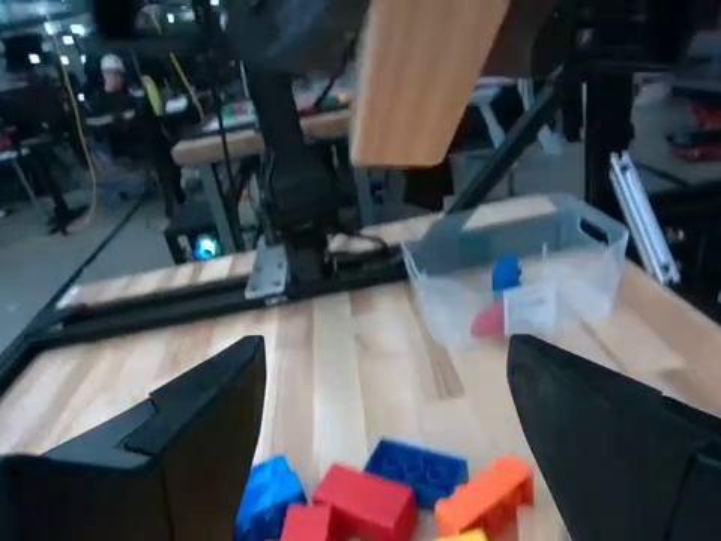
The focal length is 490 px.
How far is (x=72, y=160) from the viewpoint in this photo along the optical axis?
408.5cm

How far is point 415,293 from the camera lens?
0.561 metres

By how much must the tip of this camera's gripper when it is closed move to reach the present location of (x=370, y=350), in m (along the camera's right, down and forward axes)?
(0.004, 0.061, 0.379)

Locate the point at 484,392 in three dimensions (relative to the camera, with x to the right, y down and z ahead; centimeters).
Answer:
(10.3, 10.2, 41.0)

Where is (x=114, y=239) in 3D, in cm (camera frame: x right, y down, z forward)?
(-182.5, -22.8, 352.8)

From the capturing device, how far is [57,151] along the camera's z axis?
4044 mm

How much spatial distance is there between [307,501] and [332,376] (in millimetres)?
149

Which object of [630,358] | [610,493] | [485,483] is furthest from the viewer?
[630,358]

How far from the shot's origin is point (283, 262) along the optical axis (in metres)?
0.645

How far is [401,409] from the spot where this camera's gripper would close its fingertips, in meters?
0.315

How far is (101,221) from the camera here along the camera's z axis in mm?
4004

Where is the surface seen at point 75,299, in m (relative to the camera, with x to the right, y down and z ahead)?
(-0.428, 0.044, 0.710)

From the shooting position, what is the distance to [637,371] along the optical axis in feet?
1.311

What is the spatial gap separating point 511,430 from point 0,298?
3.597 metres

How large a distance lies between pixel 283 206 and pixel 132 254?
297.9 centimetres

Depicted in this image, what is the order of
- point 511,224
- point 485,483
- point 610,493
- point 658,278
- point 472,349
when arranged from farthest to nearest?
point 511,224 > point 658,278 > point 472,349 > point 485,483 > point 610,493

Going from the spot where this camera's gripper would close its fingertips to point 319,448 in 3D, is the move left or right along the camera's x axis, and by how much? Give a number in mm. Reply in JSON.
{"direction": "left", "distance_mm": 39}

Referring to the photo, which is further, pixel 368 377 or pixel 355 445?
pixel 368 377

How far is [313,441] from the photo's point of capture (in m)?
0.393

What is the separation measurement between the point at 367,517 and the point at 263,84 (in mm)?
413

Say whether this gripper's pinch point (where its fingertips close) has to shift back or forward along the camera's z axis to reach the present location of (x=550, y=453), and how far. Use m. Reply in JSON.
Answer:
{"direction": "back", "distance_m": 0.019}

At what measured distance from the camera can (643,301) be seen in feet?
1.584

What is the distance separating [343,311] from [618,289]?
0.957ft

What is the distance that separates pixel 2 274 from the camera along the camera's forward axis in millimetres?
3385

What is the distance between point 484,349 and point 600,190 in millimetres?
252

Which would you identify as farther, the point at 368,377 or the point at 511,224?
the point at 511,224

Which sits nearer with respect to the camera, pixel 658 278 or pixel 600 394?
pixel 600 394
